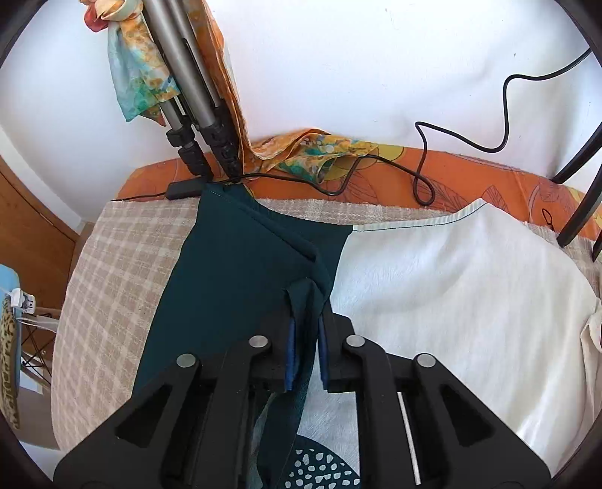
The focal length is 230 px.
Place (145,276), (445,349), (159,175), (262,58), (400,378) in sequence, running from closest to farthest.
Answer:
(400,378), (445,349), (262,58), (145,276), (159,175)

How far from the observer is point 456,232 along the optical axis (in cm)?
14.5

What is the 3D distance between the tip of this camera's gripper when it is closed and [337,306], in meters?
0.03

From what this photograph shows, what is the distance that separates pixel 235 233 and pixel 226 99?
0.11 m

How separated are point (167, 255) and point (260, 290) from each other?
0.395ft

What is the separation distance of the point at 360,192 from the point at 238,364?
0.531 feet

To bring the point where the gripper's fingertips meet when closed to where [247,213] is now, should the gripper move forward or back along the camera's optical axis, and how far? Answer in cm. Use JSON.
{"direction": "forward", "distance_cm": 4.1}

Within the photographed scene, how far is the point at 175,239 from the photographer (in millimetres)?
210

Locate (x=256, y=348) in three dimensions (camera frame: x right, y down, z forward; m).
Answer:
(-0.015, 0.035, 0.069)

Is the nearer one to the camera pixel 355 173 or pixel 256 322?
pixel 256 322

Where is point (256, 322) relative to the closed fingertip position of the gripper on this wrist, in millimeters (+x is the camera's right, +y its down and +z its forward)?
(-30, 14, 8)

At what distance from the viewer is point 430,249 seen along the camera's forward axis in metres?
0.15

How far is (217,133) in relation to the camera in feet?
0.59

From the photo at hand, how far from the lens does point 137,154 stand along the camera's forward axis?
1.048ft

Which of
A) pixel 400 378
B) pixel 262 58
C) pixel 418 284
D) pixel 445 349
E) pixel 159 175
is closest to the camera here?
pixel 400 378

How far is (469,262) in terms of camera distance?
133 mm

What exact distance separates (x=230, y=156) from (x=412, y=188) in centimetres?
16.5

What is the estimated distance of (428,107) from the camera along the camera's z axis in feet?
0.53

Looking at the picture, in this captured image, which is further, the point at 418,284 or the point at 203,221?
the point at 203,221

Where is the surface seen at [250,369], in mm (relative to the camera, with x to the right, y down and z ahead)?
(-15, 38, 61)

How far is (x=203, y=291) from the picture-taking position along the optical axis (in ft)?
0.52

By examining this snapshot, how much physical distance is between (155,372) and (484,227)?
27.7 centimetres

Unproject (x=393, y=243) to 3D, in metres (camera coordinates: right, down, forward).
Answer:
(0.064, 0.002, 0.156)

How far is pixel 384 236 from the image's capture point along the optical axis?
16.0cm

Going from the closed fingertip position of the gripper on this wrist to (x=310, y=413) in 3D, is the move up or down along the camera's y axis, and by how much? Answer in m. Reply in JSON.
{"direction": "down", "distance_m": 0.065}

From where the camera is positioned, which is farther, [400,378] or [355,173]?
[355,173]

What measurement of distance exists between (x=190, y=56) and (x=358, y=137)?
0.17 metres
